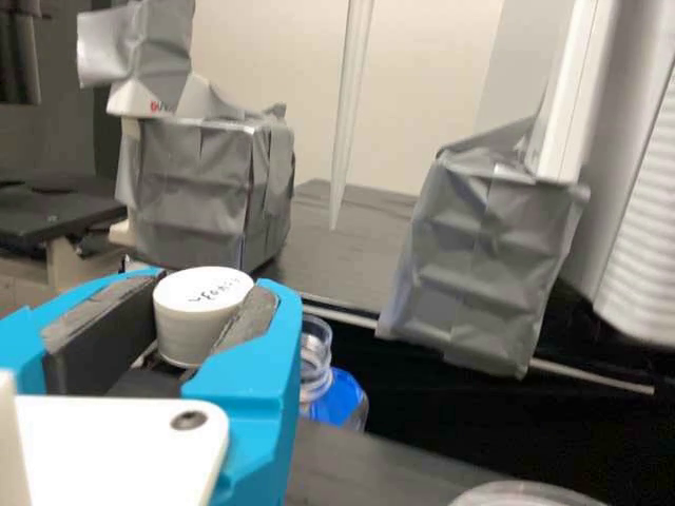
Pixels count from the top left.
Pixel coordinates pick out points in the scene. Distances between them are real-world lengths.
From point <400, 308> to point <668, 84> it is 7 inches.
The image puts point <386, 108> at a depth of 34 inches.
Measured from the camera, point <668, 84> is 9 inches away.
